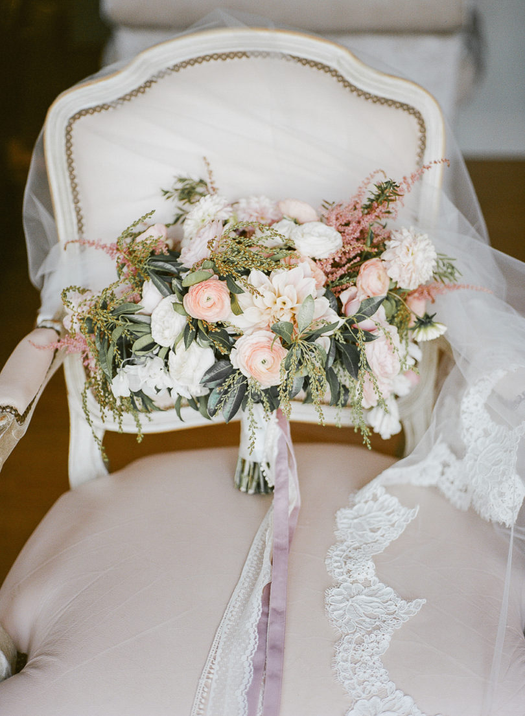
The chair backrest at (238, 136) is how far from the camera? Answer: approximately 125.7 cm
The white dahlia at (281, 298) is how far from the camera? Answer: approximately 101.2 cm
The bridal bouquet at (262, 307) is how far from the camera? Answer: approximately 102.1 cm
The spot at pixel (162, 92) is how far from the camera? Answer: approximately 124.3 cm
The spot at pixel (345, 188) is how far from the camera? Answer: approximately 126.3 cm
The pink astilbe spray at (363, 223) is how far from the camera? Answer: approximately 109.2 cm
